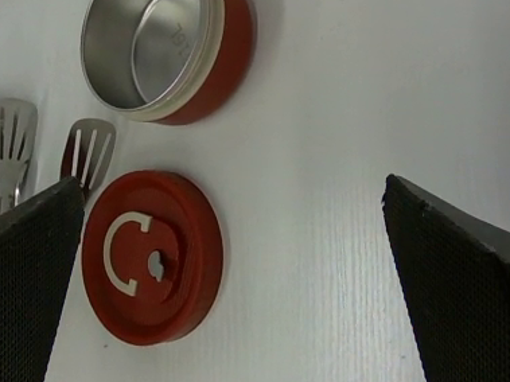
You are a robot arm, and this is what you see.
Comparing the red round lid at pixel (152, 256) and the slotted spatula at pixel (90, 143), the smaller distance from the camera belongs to the red round lid.
